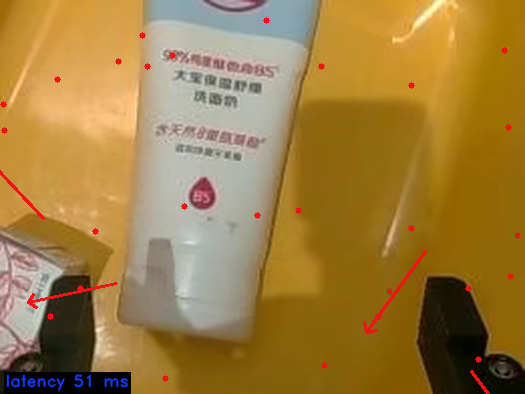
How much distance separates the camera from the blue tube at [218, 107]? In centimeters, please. 25 centimetres
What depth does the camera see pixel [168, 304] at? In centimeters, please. 27 centimetres
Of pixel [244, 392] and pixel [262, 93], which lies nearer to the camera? Pixel [262, 93]
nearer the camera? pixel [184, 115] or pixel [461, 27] Pixel [184, 115]
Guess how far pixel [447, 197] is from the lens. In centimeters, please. 32 centimetres
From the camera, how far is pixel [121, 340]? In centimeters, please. 32 centimetres
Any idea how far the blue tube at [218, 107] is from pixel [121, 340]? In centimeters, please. 12 centimetres
